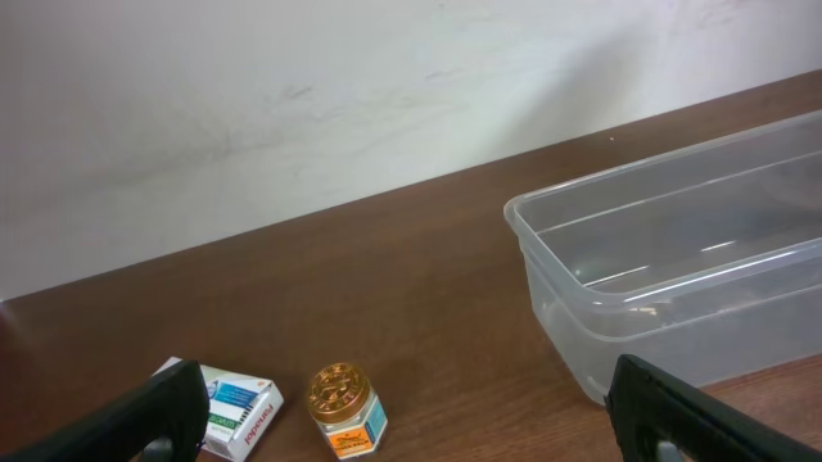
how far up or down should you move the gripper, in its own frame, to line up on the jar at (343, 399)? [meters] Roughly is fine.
0.13 m down

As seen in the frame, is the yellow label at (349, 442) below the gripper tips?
yes

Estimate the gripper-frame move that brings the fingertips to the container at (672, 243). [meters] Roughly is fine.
0.22 m to the right, then 0.09 m down, then 0.24 m forward

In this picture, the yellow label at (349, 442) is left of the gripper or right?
left

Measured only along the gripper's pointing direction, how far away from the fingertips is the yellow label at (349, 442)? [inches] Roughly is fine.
4 in

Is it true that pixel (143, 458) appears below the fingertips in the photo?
yes

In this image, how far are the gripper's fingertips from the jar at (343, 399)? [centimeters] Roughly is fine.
18 cm

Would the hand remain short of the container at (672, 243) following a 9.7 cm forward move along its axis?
yes

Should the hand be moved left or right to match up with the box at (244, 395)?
left

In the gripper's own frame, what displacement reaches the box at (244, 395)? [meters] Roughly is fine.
0.12 m to the left, then 0.17 m down, then 0.15 m forward

